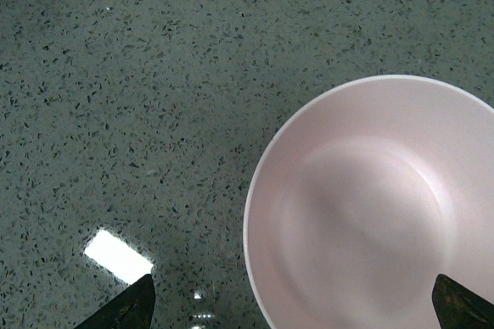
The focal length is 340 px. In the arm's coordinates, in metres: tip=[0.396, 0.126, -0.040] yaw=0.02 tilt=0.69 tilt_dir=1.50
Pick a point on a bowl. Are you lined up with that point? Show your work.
Bowl: pixel (392, 184)
Going straight down, the gripper lands at: (267, 276)
Error right in the picture ≈ 0.061 m
Error up in the picture ≈ 0.046 m
Picture right, in the arm's axes = (cos(yaw), sin(yaw)) = (cos(0.02), sin(0.02)) = (1.000, 0.020)
Picture up, in the arm's axes = (-sin(yaw), cos(yaw)) = (-0.020, 1.000)
Move = error right × picture right + error up × picture up = 0.061 × (1.000, 0.020) + 0.046 × (-0.020, 1.000) = (0.060, 0.047) m
Target = tip + move = (0.396, 0.126) + (0.060, 0.047) = (0.456, 0.173) m
Length of the move = √(0.060² + 0.047²) = 0.076 m
Lined up (within 0.02 m)? 0.076 ≥ 0.02, so no
